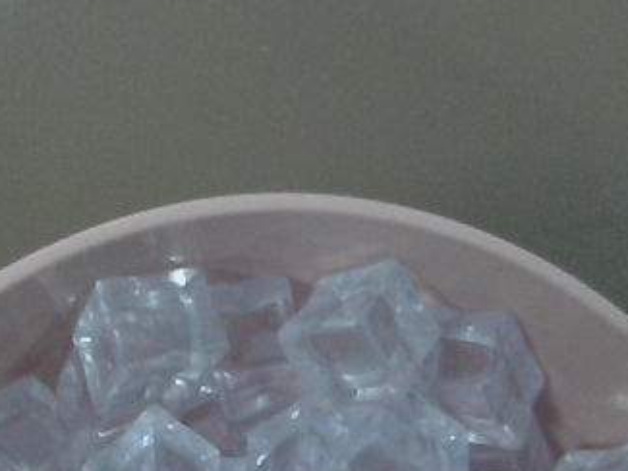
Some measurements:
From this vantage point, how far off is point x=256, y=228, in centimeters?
Approx. 18.4 cm.
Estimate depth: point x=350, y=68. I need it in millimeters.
Approx. 285 mm.
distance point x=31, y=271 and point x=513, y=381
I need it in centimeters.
Approx. 10.3 cm.
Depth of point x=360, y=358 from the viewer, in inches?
Approx. 7.4 in.
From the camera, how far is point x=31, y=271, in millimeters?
Approx. 179 mm.
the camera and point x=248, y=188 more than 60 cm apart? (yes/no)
No.
